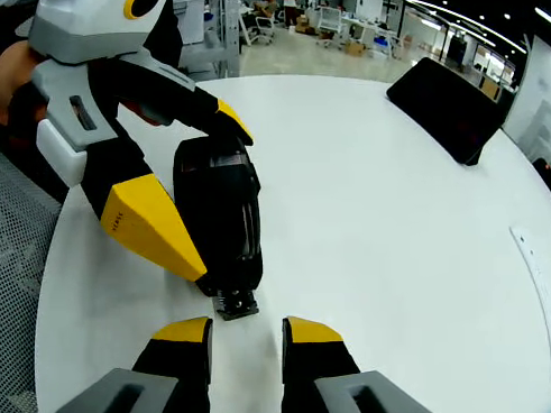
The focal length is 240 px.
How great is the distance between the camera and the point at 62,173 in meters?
0.06

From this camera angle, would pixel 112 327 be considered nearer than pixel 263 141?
Yes

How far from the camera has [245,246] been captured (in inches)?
5.18

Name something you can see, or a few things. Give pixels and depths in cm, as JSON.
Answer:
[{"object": "case", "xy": [218, 209], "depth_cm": 12.4}]

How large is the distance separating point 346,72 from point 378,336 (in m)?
3.16

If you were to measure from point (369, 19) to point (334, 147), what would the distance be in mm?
5381

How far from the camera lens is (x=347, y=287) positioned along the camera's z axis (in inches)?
6.79

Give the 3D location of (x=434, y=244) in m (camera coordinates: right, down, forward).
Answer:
(0.162, 0.038, 0.200)

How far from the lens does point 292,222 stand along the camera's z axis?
209mm

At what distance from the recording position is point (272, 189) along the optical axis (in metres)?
0.23

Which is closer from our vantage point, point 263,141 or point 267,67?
point 263,141

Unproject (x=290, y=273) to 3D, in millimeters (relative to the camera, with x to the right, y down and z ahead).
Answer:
(12, 51, 178)

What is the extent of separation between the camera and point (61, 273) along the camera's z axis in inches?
5.79

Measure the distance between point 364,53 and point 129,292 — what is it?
4.63 meters

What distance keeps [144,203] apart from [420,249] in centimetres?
22.6

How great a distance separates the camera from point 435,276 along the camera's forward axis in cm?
17.7

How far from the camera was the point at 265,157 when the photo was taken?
26.4cm

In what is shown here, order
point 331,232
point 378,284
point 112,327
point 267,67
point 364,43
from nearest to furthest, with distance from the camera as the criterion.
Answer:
point 112,327
point 378,284
point 331,232
point 267,67
point 364,43
